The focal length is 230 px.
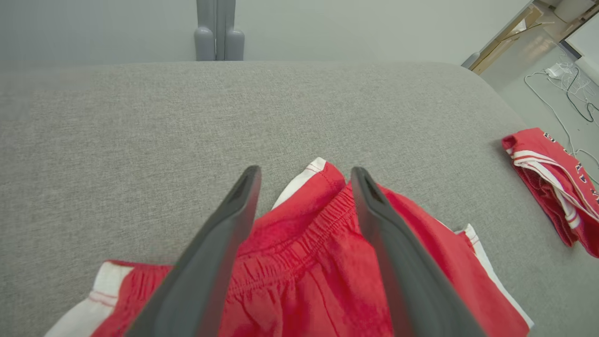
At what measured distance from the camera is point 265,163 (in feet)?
0.67

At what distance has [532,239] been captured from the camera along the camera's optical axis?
0.868 ft

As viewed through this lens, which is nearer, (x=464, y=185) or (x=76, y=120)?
(x=76, y=120)

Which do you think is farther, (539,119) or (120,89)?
(539,119)

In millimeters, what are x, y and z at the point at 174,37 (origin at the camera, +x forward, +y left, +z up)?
(472, 261, 259)

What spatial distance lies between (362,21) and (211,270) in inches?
27.37

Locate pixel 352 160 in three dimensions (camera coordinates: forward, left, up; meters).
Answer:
(0.233, -0.055, 0.000)

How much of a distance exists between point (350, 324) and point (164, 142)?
0.627ft

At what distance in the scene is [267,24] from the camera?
0.52m

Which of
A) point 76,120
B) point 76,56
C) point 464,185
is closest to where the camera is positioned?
point 76,120

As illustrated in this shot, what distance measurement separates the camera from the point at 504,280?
0.724 feet

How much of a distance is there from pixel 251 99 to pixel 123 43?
1.313ft

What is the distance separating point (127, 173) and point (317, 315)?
0.17 m

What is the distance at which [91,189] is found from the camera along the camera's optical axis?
0.15m

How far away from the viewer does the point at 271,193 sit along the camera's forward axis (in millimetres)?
190

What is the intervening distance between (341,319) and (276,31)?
1.900 ft

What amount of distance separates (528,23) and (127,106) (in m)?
1.42

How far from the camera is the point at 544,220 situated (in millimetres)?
290

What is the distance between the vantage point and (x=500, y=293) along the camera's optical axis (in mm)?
182

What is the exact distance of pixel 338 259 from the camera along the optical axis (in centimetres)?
15.3

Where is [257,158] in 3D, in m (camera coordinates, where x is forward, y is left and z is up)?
(0.204, 0.037, 0.001)

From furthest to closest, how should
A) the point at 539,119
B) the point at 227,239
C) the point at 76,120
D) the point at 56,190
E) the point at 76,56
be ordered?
the point at 539,119, the point at 76,56, the point at 76,120, the point at 56,190, the point at 227,239
